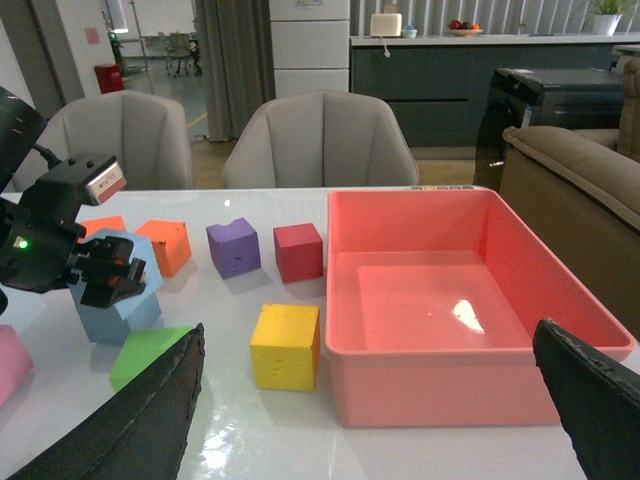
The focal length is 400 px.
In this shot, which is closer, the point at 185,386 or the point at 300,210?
the point at 185,386

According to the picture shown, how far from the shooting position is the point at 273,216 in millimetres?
763

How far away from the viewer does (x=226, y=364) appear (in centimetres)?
43.9

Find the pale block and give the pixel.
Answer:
(122, 308)

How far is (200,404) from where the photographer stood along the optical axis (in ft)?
1.30

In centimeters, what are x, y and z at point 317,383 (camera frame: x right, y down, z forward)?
(-0.4, 14.4, 41.3)

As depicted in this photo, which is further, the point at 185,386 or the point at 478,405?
the point at 478,405

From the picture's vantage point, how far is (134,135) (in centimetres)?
105.7

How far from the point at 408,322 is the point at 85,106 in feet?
3.46

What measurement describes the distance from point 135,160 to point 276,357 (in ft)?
2.93

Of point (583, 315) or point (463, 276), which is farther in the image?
point (463, 276)

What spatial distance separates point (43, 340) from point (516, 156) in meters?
1.73

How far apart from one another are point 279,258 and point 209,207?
30.9 centimetres

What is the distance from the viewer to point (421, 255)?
618 millimetres

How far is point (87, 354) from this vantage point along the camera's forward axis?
45.4 cm

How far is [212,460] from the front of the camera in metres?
0.35

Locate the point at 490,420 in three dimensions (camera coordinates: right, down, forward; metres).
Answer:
(0.154, 0.160, 0.360)

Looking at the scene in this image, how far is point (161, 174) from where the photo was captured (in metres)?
1.02
